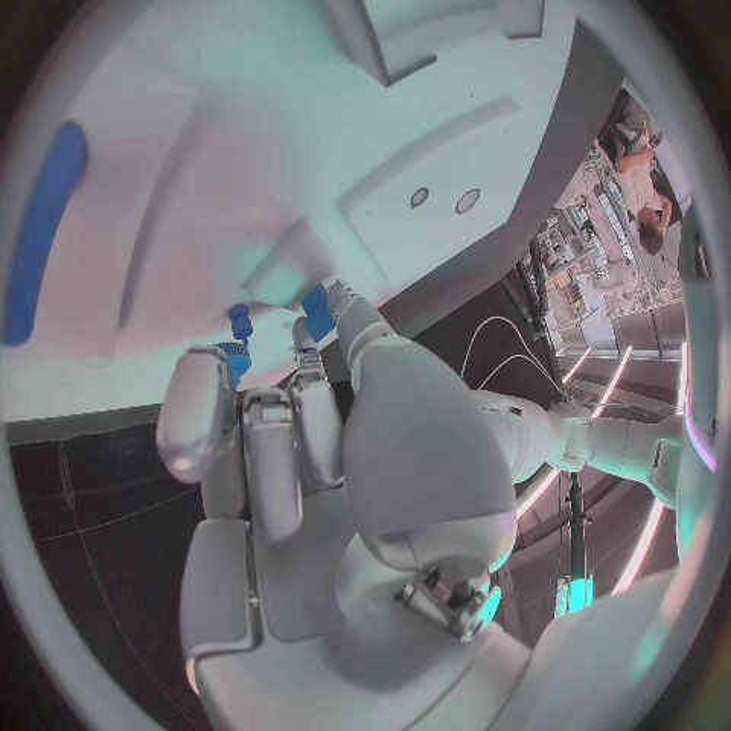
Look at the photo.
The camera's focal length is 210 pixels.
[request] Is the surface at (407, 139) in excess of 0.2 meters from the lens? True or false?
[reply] false
